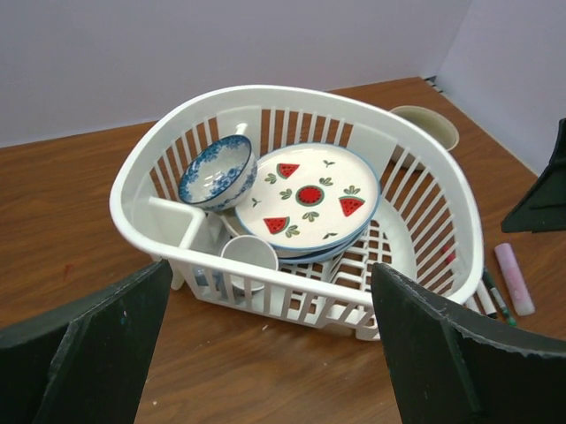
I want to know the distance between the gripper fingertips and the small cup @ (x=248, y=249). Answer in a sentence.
The small cup @ (x=248, y=249) is located 27.1 cm from the end effector's fingertips.

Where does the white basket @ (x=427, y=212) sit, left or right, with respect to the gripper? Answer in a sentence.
Measured against the claw, the white basket @ (x=427, y=212) lies right.

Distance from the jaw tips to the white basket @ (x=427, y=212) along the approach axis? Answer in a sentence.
Along the tool axis, the white basket @ (x=427, y=212) sits beyond the tool tip by 24.8 cm.

